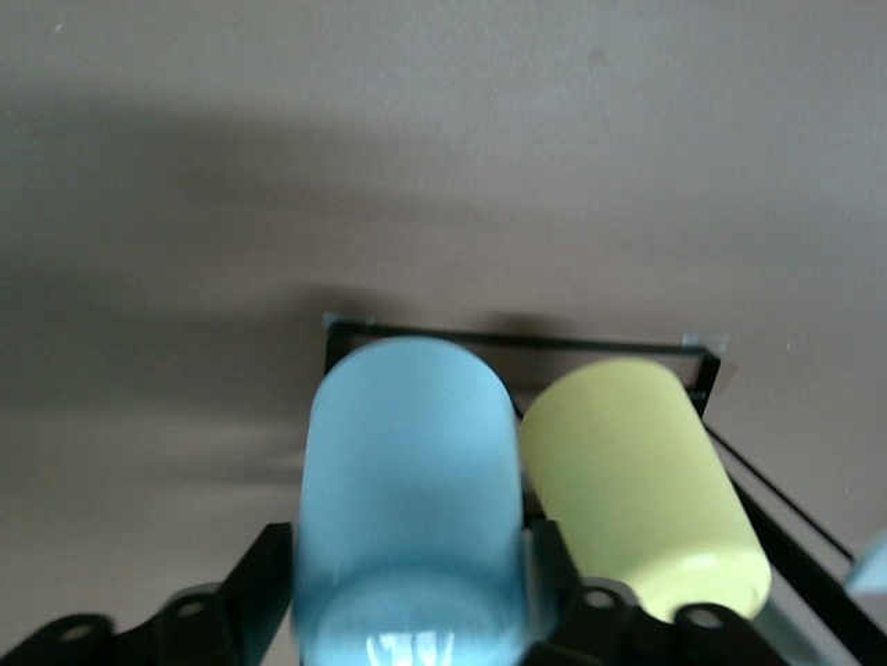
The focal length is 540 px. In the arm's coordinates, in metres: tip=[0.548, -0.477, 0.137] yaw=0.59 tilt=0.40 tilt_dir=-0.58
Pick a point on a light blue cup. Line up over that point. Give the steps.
Light blue cup: at (410, 568)
Going straight down, the gripper lands at: (384, 343)
Offset right in the image ~ -0.003 m
Offset up in the image ~ 0.027 m (as if seen from straight overhead; perspective puts the point's pixel below the landing spot)
Image right, in the arm's axes = (cos(yaw), sin(yaw)) = (cos(0.59), sin(0.59)) = (0.831, 0.556)
Image up, in the arm's axes = (-sin(yaw), cos(yaw)) = (-0.556, 0.831)
Move = offset right * image right + offset up * image up = -0.003 * (0.831, 0.556) + 0.027 * (-0.556, 0.831) = (-0.018, 0.021) m
Target = tip + move = (0.548, -0.477) + (-0.018, 0.021) = (0.530, -0.456) m
Length of the move = sqrt((-0.018)**2 + 0.021**2) = 0.028 m
Lined up already (within 0.02 m)? 0.028 >= 0.02, so no
